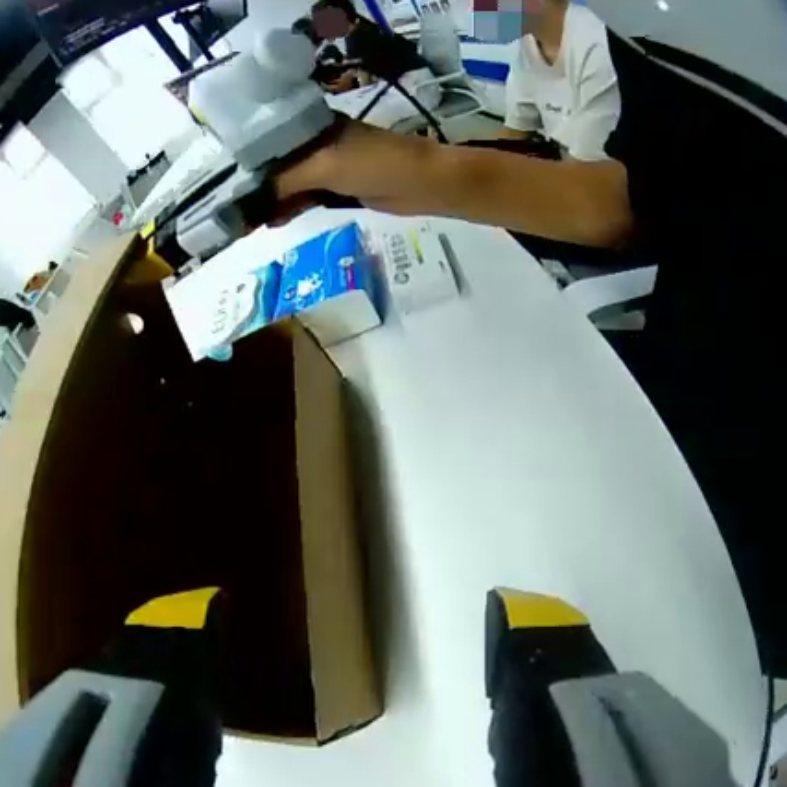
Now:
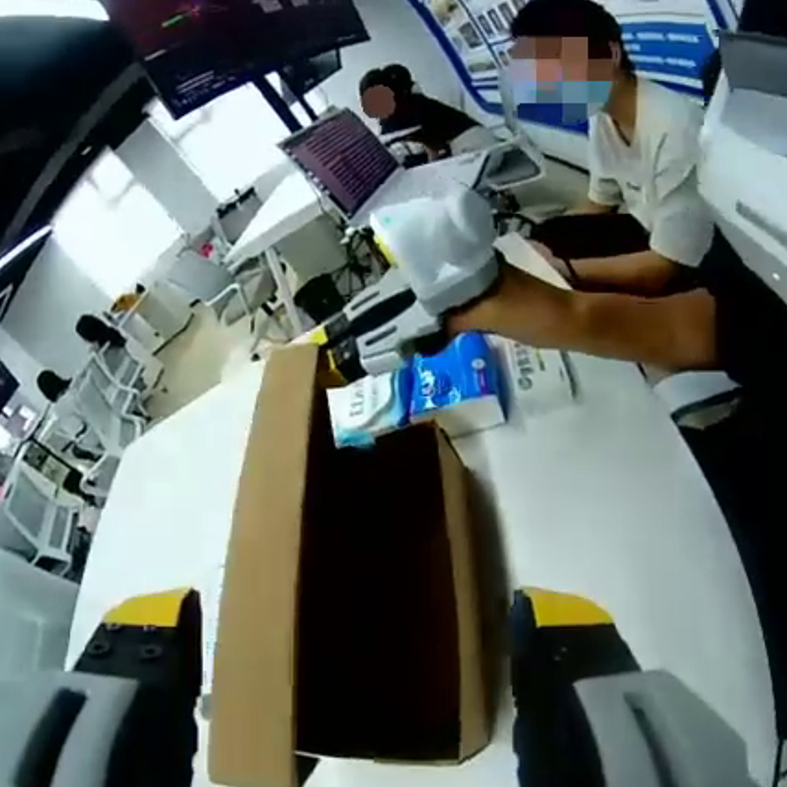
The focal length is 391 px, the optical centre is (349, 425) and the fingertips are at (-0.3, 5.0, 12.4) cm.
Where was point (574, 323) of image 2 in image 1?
[435, 179]
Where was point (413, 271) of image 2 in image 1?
[222, 119]
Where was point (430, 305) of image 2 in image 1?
[245, 157]
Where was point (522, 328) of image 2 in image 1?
[368, 186]
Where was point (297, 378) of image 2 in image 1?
[103, 266]
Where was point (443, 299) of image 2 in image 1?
[259, 148]
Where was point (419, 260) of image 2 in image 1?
[227, 106]
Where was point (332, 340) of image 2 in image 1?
[158, 227]
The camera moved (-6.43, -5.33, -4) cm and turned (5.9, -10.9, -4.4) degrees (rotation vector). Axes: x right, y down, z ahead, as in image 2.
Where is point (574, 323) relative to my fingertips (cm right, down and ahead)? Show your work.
Same point in image 1: (435, 179)
Lens distortion: too large to triangulate
Estimated depth ≈ 23.9 cm
Right of the camera ≈ 16.0 cm
Down from the camera ≈ -7.3 cm
Offset = (right, down, depth) - fingertips = (16.0, -7.3, 23.9) - (-0.3, 5.0, 12.4) = (16.3, -12.3, 11.5) cm
Between the fingers? no
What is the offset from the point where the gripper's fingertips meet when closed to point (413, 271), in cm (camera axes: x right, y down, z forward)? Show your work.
Same point in image 1: (222, 119)
Lens distortion: too large to triangulate
Estimated depth ≈ 22.1 cm
Right of the camera ≈ 3.9 cm
Down from the camera ≈ -9.3 cm
Offset = (right, down, depth) - fingertips = (3.9, -9.3, 22.1) - (-0.3, 5.0, 12.4) = (4.2, -14.3, 9.7) cm
Between the fingers? no
